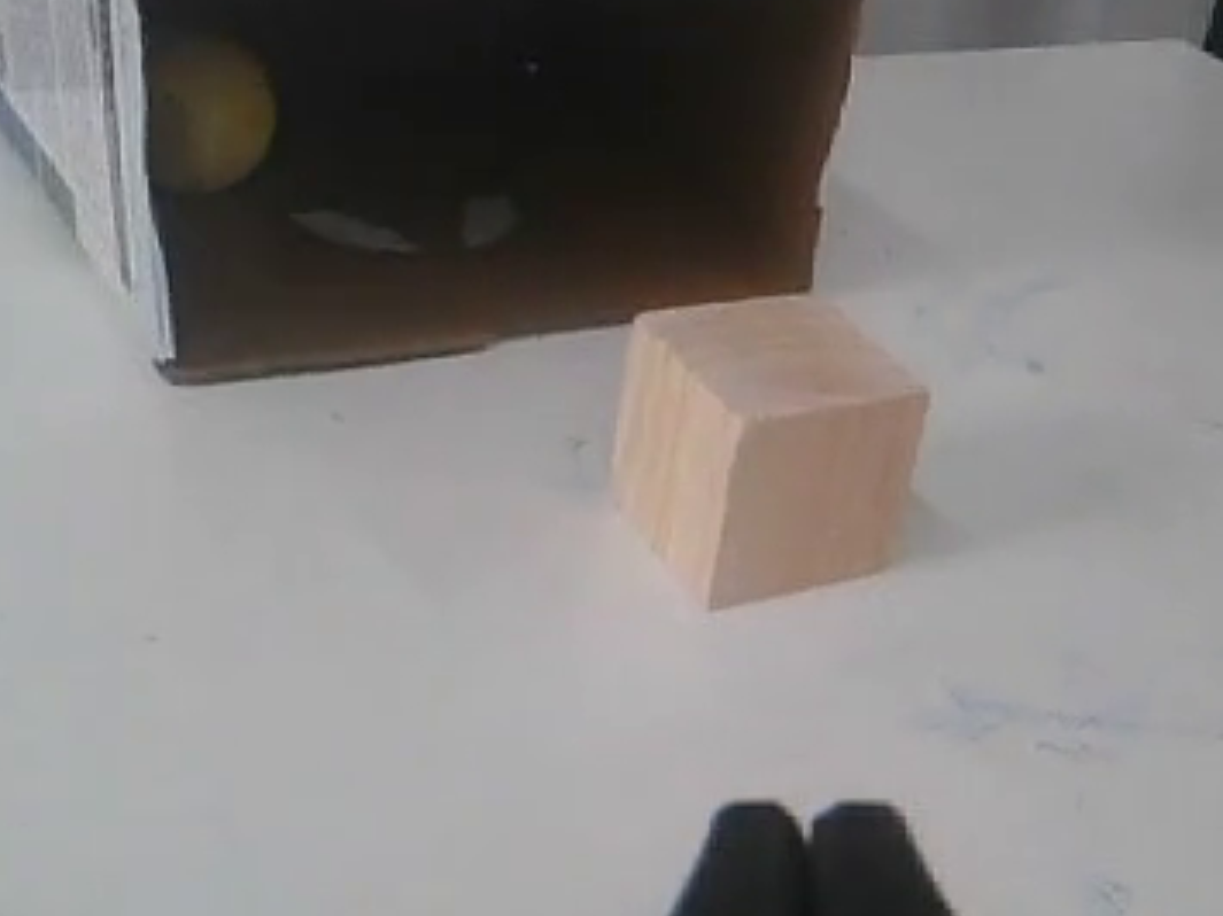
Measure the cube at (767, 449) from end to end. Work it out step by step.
Actual size ≈ 8.9 cm
Endpoints: (613, 467), (921, 433)
Apparent size = √((921 - 613)² + (467 - 433)²) = 310 px
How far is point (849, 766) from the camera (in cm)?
40.4
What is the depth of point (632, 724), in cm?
40.4
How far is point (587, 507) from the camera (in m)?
0.485
